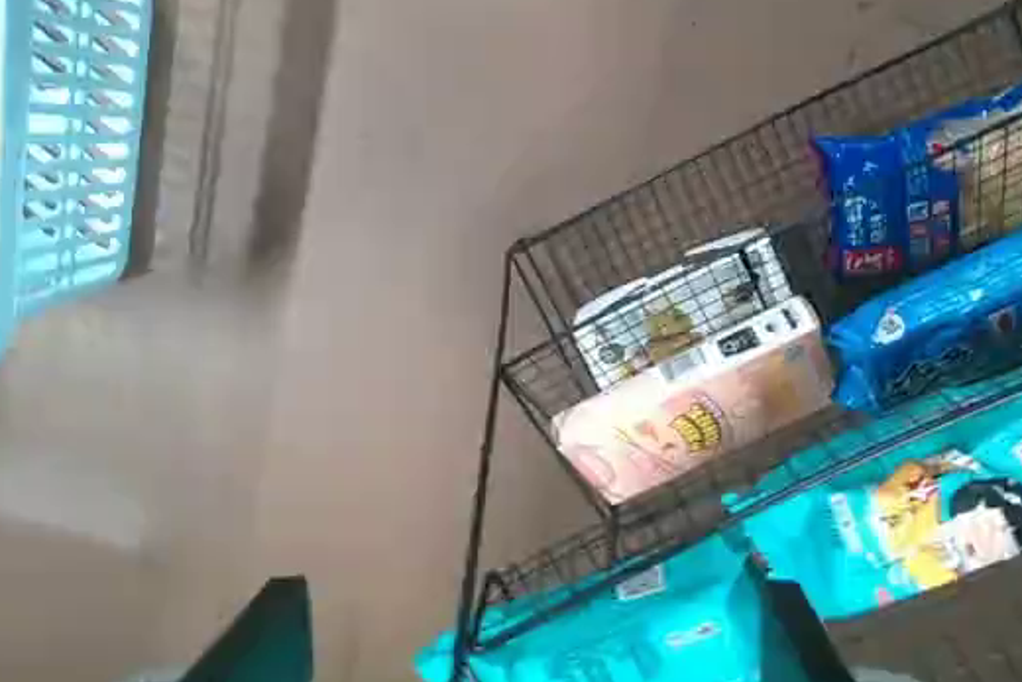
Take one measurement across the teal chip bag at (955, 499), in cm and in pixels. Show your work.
Actual size ~ 4.3 cm
Opposite edges: (929, 434), (982, 567)
Size in the image = sqrt((982 - 929)**2 + (567 - 434)**2) = 143 px
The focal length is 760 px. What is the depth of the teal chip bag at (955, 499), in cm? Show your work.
Distance = focal length * actual size / size in the image = 760 * 4.3 / 143 = 22.9 cm
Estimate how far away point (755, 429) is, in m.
0.445
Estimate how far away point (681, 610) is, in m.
0.238
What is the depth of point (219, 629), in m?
0.713
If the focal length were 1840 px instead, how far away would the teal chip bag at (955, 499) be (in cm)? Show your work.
Distance = focal length * actual size / size in the image = 1840 * 4.3 / 143 = 55.3 cm
